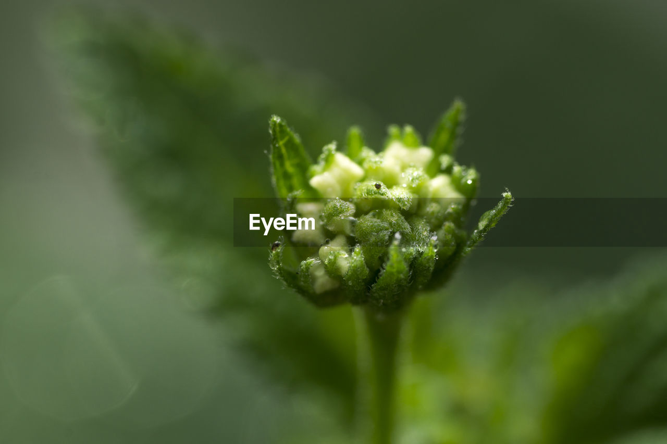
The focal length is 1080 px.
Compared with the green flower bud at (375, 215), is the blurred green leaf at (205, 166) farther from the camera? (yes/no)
yes
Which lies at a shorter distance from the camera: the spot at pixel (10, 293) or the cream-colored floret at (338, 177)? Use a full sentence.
Out of the spot at pixel (10, 293) and the cream-colored floret at (338, 177), closest to the camera is the cream-colored floret at (338, 177).
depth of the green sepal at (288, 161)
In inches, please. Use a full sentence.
Looking through the camera, the green sepal at (288, 161) is about 1.9 in away.
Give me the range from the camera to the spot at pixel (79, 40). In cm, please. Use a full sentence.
The range from the camera to the spot at pixel (79, 40) is 6.5 cm.
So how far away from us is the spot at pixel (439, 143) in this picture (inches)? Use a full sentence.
From the lens, the spot at pixel (439, 143) is about 2.0 in away.
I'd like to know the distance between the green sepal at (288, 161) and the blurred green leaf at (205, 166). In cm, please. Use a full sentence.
The segment joining the green sepal at (288, 161) and the blurred green leaf at (205, 166) has a length of 1.9 cm.
